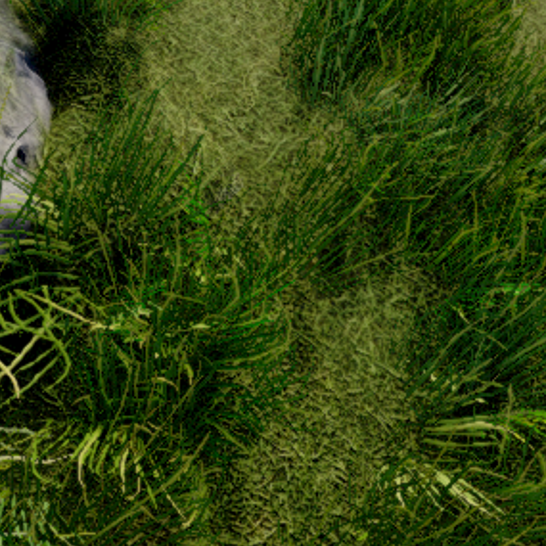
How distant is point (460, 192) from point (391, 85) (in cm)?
86

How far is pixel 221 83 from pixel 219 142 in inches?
16.3

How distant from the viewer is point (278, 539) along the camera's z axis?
93.9 inches

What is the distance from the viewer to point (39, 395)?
234 cm

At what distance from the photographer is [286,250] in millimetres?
2684

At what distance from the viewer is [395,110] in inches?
124

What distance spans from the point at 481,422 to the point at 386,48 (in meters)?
2.13

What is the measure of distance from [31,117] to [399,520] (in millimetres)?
2195

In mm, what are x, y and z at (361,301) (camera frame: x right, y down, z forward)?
(396, 103, 2865)

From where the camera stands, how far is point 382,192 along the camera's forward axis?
9.50ft

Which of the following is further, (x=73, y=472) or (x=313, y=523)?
(x=313, y=523)

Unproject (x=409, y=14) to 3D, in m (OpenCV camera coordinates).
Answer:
(0.83, -1.58, 3.53)

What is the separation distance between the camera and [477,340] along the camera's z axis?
263 cm

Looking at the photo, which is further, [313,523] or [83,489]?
[313,523]

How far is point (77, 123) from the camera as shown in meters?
2.77

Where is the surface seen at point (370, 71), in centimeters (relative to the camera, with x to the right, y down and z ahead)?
(59, -122, 354)

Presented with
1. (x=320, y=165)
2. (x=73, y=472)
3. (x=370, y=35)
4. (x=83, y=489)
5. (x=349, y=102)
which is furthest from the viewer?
(x=370, y=35)

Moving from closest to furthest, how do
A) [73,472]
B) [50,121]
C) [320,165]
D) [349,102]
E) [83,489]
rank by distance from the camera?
1. [83,489]
2. [73,472]
3. [50,121]
4. [320,165]
5. [349,102]

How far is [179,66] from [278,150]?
734 millimetres

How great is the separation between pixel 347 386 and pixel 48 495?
119 centimetres

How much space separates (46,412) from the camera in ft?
7.63

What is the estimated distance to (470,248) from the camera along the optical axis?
9.49 feet

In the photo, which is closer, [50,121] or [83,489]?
[83,489]
